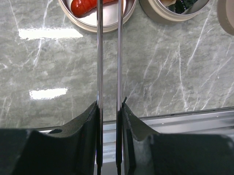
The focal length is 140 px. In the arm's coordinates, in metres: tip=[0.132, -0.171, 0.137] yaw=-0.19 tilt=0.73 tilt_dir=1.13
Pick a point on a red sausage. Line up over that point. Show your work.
Red sausage: at (82, 5)
Spot straight below the gripper: (99, 85)
Error right in the image ≈ -0.027 m
Error up in the image ≈ 0.128 m
Image right, in the arm's axes = (cos(yaw), sin(yaw)) = (cos(-0.19), sin(-0.19)) = (0.982, -0.189)
Image up, in the arm's axes = (-sin(yaw), cos(yaw)) = (0.189, 0.982)
Move = error right × image right + error up × image up = -0.027 × (0.982, -0.189) + 0.128 × (0.189, 0.982) = (-0.002, 0.131) m
Goal = tip + move = (0.132, -0.171) + (-0.002, 0.131) = (0.130, -0.040) m
Distance to move = √((-0.002)² + 0.131²) = 0.131 m
Lined up before the move (within 0.02 m)? 0.131 ≥ 0.02, so no
